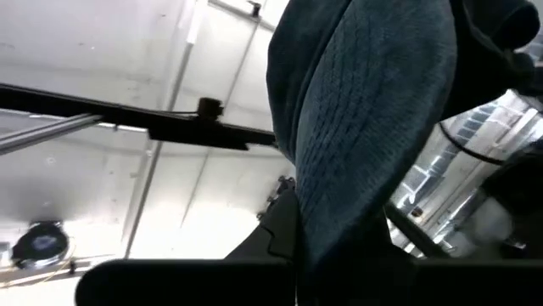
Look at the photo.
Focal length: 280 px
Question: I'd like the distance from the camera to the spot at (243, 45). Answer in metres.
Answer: 2.02 m.

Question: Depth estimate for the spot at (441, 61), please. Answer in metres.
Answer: 0.07 m.

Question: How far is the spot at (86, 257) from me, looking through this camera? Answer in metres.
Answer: 2.20 m.

